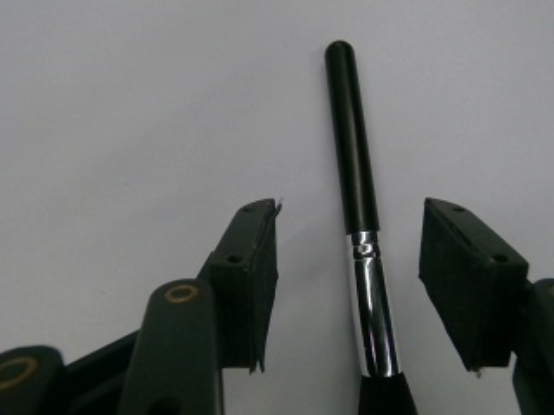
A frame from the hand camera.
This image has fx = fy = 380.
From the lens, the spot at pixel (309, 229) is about 5.4 inches away.
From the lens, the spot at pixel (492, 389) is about 4.7 inches away.
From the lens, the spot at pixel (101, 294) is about 5.6 inches away.
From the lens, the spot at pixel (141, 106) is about 6.1 inches away.
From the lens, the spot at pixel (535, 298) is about 2.5 inches away.
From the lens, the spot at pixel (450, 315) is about 3.2 inches away.
